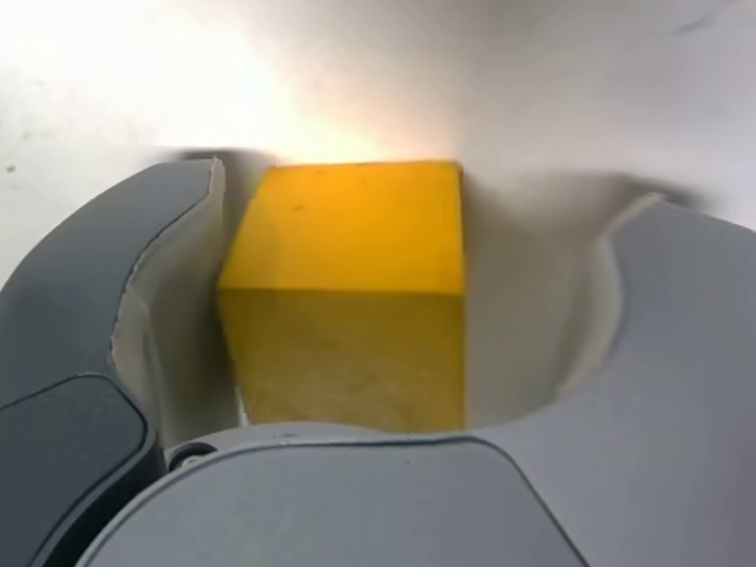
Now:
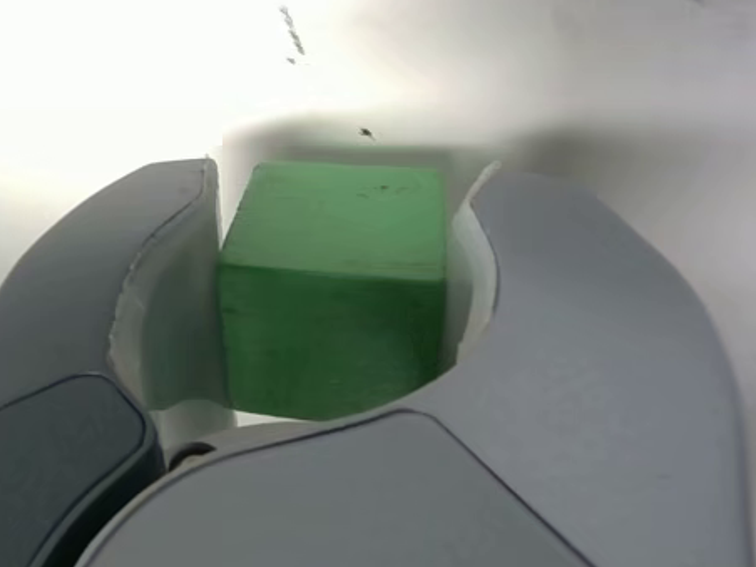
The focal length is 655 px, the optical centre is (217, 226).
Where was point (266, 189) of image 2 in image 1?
moved
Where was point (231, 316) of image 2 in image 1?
moved
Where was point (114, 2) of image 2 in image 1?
out of view
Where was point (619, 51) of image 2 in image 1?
out of view
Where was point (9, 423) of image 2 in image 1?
on the gripper
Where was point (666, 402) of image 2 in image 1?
out of view
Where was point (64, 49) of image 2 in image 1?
[643, 142]
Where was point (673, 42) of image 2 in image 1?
out of view
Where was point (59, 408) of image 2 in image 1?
on the gripper
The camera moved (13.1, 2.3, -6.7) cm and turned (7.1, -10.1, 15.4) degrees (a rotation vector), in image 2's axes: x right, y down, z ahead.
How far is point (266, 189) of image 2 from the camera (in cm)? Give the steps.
In image 1: it moved, so can't triangulate
Estimated depth: about 13.3 cm
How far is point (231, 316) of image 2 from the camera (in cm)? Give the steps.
In image 1: it moved, so can't triangulate
Estimated depth: about 12.0 cm
